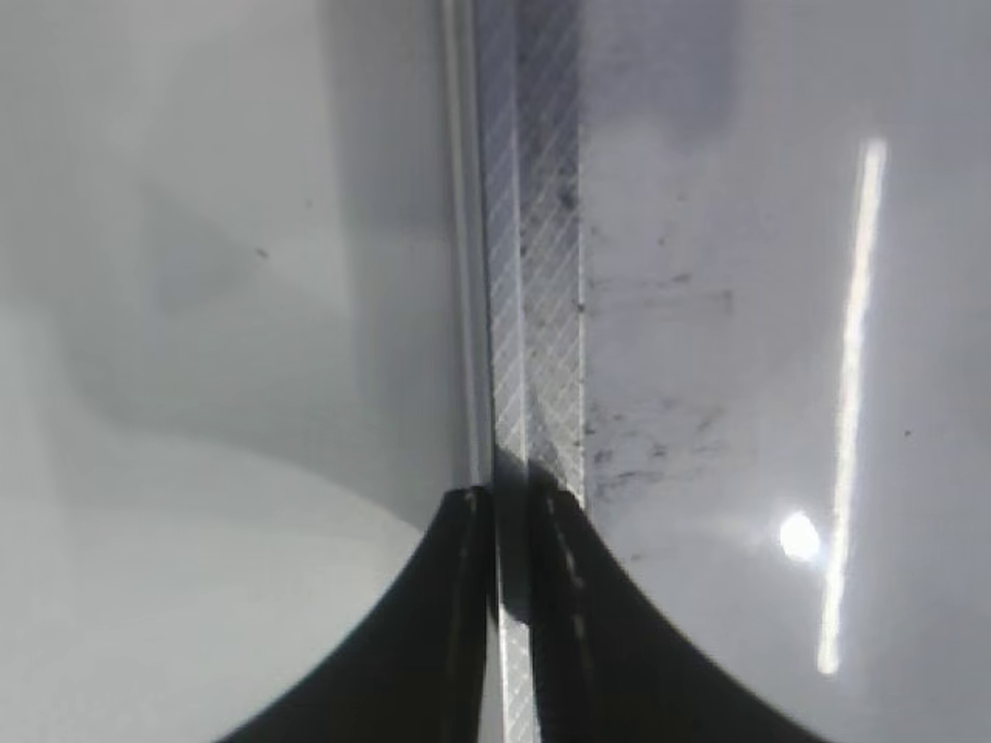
Query: Which side of the fingers is the point at <652, 434> on, and how far over?
Result: Right by 2.2 cm
Query: What's the forward offset of the point at <652, 434> from the fingertips along the tool axis?
Result: ~0.7 cm
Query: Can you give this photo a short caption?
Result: Dark gripper at a patterned strip
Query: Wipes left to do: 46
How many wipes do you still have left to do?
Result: I have 46 wipes left to do.
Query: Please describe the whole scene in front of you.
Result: I see a close-up, slightly blurry view of smooth, pale grey surfaces with a strip of fine diagonal lines running down the middle. Dark gripper fingers reach in from the bottom. On the right, a bright streak and a round glare spot shine on the surface, along with some dark marks.
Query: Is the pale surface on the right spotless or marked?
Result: It is marked, with dark specks and smudges on it.
